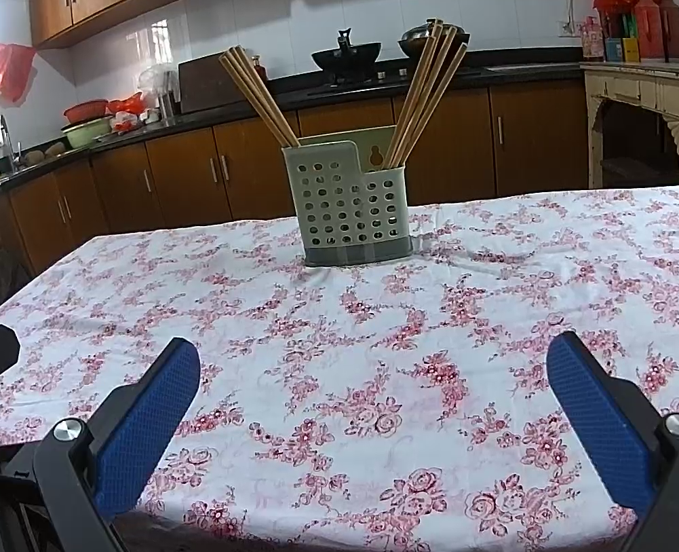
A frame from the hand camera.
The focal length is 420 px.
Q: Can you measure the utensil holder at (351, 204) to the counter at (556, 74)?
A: 4.5ft
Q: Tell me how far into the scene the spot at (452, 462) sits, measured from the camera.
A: 0.7ft
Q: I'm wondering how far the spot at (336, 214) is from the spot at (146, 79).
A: 7.3ft
